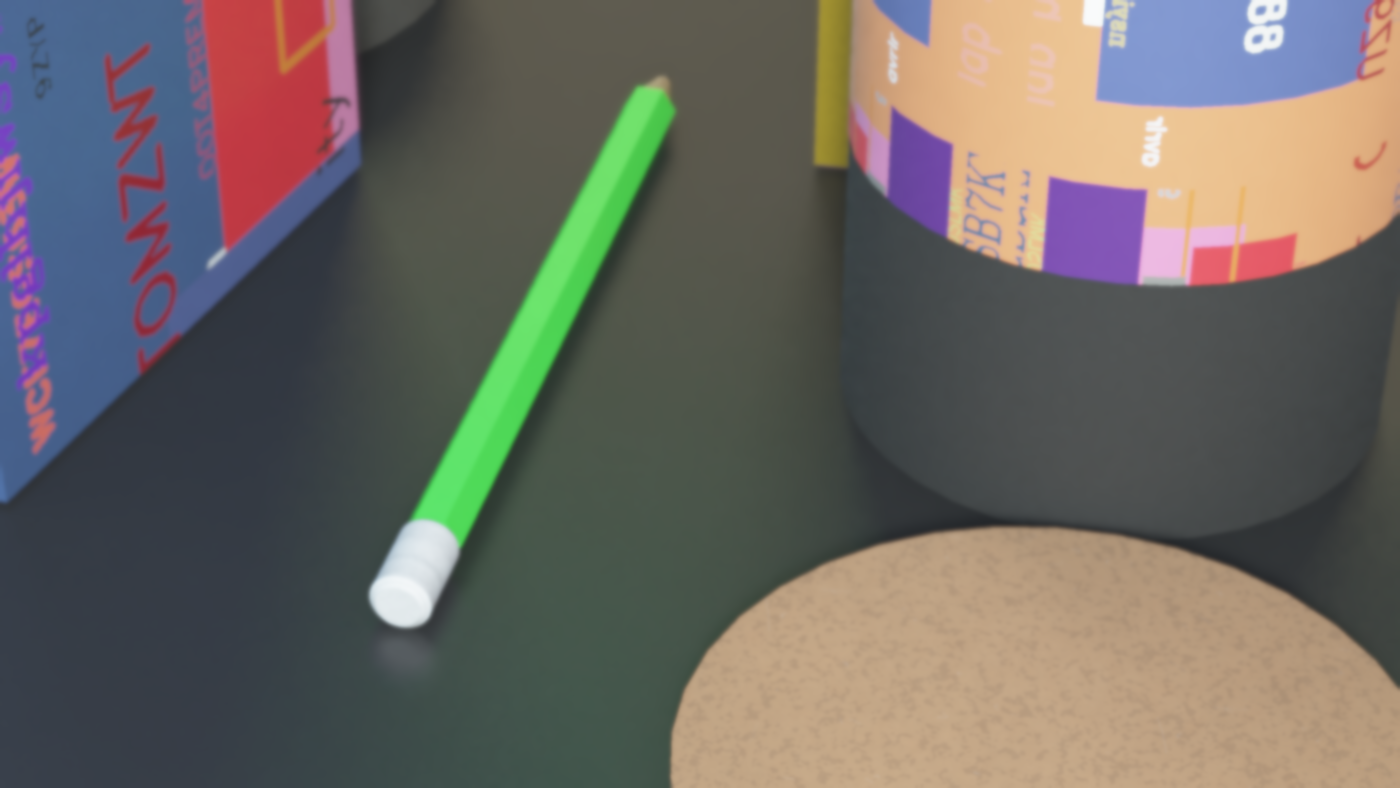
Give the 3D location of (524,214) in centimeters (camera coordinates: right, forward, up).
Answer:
(-2.7, 48.8, 2.7)

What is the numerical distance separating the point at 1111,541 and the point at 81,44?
0.148 m

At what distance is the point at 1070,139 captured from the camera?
15.33 inches

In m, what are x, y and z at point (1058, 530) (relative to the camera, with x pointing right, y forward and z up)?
(0.047, 0.417, -0.018)

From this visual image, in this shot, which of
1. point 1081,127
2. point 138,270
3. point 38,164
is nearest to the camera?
point 1081,127

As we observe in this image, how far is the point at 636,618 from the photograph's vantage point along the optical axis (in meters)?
0.408

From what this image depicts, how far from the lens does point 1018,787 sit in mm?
376

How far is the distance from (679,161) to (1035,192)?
0.377 feet

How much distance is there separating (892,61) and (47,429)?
124 millimetres

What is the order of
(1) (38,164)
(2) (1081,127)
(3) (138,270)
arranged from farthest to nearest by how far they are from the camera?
(3) (138,270), (1) (38,164), (2) (1081,127)

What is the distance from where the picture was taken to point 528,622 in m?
0.407

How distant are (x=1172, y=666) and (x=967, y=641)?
0.025 metres

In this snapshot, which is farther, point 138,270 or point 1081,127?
point 138,270

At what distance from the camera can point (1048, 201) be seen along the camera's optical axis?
396 millimetres

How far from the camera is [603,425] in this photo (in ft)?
1.451

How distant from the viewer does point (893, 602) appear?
40.4 centimetres

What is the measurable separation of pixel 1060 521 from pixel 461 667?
0.082m

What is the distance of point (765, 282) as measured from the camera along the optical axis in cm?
47.2

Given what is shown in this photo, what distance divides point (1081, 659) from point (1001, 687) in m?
0.012

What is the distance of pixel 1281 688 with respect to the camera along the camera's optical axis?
15.39 inches

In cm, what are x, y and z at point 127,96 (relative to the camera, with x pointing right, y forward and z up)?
(-7.7, 42.9, 4.0)
